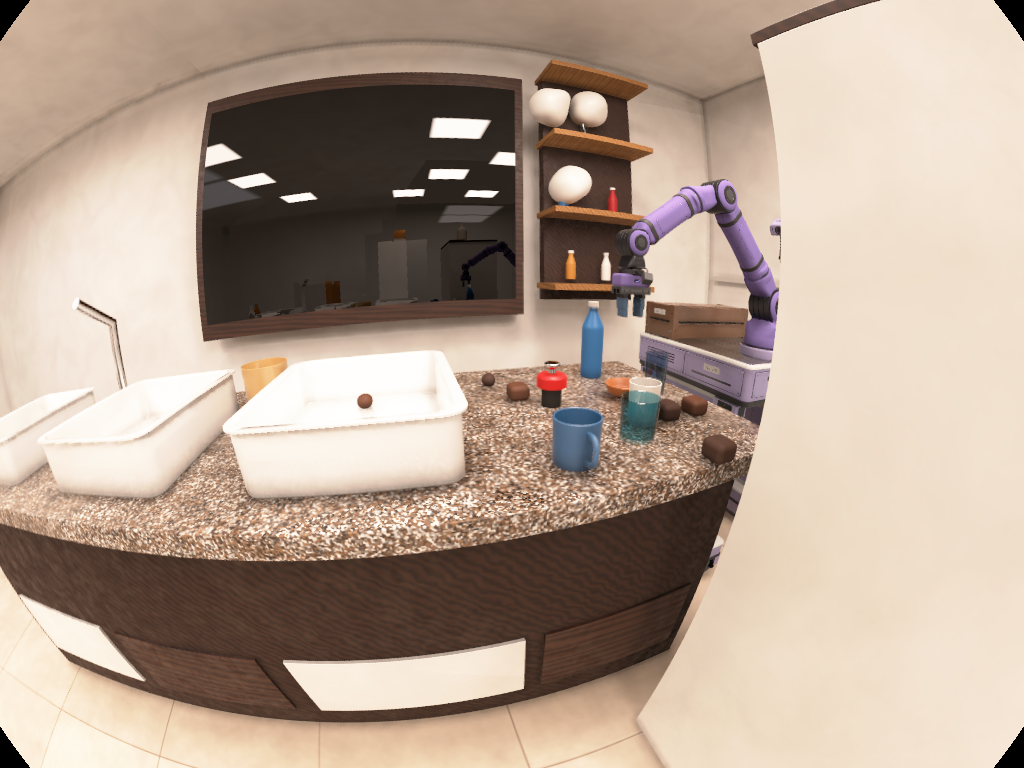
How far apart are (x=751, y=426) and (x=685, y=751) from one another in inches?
33.95

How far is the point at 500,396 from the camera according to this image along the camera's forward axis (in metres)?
1.030

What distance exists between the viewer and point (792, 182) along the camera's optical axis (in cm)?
34.4

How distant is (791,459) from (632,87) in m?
2.530

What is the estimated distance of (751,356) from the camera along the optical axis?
3.832 ft

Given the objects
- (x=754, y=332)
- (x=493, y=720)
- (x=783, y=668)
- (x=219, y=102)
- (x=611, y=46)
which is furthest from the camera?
(x=611, y=46)

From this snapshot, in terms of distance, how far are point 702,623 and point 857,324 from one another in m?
0.610

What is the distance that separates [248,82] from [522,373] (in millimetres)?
2805

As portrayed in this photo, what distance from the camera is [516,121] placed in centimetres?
198.1

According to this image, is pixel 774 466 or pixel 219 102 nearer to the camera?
pixel 774 466

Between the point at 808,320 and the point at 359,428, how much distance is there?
64.8cm

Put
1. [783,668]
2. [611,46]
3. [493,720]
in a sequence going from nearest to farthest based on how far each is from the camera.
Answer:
1. [783,668]
2. [493,720]
3. [611,46]

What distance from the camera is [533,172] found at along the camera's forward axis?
2.280 metres

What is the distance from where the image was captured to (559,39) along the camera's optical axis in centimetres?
179.9

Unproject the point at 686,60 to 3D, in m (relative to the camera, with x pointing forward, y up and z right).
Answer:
(1.815, 2.432, 1.312)

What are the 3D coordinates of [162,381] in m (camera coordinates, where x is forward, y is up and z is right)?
(0.765, 0.008, -1.050)

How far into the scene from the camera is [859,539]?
0.286 metres

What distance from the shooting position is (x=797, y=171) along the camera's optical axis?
1.085ft

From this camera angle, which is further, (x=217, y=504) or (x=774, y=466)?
(x=217, y=504)

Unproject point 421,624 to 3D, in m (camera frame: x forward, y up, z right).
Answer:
(0.653, -0.506, -0.190)

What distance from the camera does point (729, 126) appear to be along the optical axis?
2.223 metres

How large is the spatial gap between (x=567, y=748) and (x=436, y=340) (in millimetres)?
2297

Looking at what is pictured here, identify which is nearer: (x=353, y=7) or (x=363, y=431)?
(x=363, y=431)
